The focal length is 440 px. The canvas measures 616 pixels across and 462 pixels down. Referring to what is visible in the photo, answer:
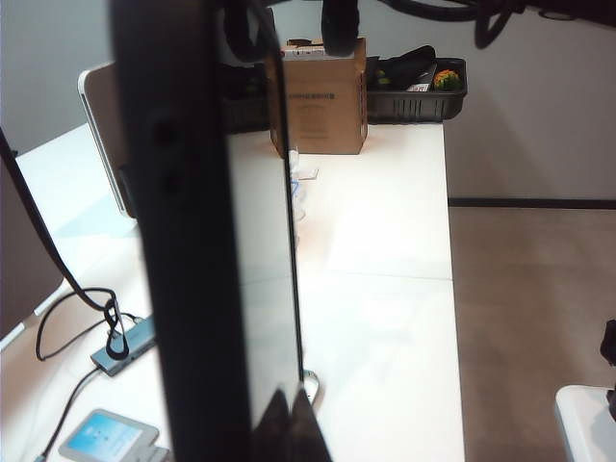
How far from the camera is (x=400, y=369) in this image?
61.0 centimetres

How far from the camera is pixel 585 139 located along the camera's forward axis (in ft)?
6.864

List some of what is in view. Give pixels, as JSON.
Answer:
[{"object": "black phone", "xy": [207, 250]}]

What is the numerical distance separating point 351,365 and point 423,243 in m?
0.341

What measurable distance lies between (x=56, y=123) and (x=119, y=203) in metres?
2.097

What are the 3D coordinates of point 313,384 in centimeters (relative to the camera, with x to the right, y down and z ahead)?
(-0.4, 20.8, 59.8)

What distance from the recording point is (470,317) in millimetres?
1715

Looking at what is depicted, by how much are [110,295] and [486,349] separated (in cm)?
128.6

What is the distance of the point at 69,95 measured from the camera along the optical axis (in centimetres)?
252.6

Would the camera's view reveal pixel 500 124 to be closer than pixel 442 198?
No

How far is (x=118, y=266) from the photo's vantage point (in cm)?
88.9

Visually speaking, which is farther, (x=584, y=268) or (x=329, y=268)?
(x=584, y=268)

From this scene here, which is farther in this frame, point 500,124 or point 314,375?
point 500,124

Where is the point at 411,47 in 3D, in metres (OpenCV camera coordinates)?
(0.448, -0.869, 2.065)

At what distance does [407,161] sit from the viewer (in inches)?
48.43

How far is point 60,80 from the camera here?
2485 millimetres

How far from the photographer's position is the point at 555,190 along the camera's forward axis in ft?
7.407

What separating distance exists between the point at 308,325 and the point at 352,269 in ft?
0.542
